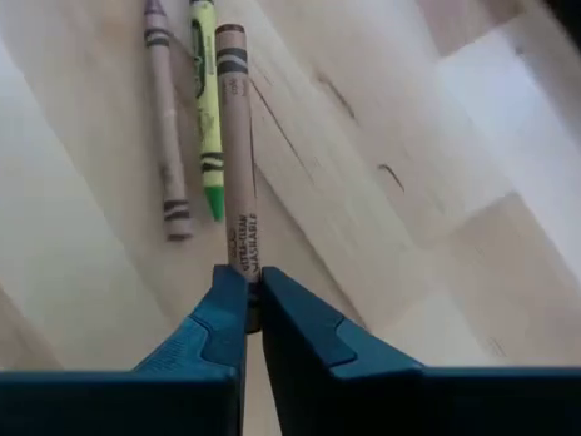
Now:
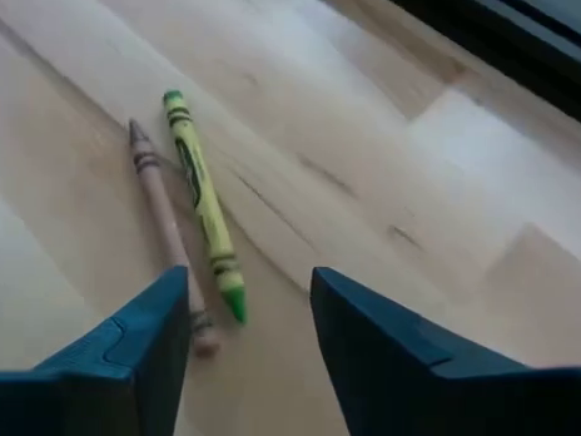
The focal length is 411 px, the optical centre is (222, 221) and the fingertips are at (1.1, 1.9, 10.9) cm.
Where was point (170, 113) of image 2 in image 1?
out of view
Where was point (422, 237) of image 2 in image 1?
[408, 179]
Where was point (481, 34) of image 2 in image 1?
out of view
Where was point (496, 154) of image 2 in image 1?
[513, 114]
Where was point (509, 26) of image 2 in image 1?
out of view
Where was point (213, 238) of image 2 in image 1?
[207, 135]
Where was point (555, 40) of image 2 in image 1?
out of view
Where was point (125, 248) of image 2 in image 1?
[121, 126]
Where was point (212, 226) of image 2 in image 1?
[208, 122]
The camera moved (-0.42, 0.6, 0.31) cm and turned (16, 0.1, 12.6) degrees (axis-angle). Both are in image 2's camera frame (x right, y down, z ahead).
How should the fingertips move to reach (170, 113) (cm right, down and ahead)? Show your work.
In image 1: out of view, so can't triangulate
Depth ~ 15.8 cm
Right of the camera = (x - centre x) * depth / focal length = (170 - 222) * 15.8 / 411 = -2.0 cm
Down from the camera = (y - centre y) * depth / focal length = (113 - 221) * 15.8 / 411 = -4.2 cm
Offset = (right, down, depth) - fingertips = (-2.0, -4.2, 15.8) - (1.1, 1.9, 10.9) = (-3.1, -6.1, 4.9) cm
Is that point where the fingertips would close? no
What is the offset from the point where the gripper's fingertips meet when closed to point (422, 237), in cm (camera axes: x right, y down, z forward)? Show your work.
In image 1: (408, 179)
Lens distortion: small
Corrected for the turn = (408, 179) rotated by (-16, -0.1, -12.6) degrees = (406, 254)
Parallax in y = 254 - 237 = 17 px
Pixels from centre = 254 - 221 = 33 px
Depth = (focal length * move down - pixels from centre * move ahead) / parallax = (411 * 0.6 - 33 * 0.31) / 17 = (246.6 - 10.23) / 17 = 236.37 / 17 = 13.9 cm
Right of the camera = (x - centre x) * depth / focal length = (422 - 222) * 13.9 / 411 = 6.8 cm
Down from the camera = (y - centre y) * depth / focal length = (237 - 221) * 13.9 / 411 = 0.5 cm
Offset = (right, down, depth) - fingertips = (6.8, 0.5, 13.9) - (1.1, 1.9, 10.9) = (5.7, -1.4, 3.0) cm
Is that point where the fingertips would close? no
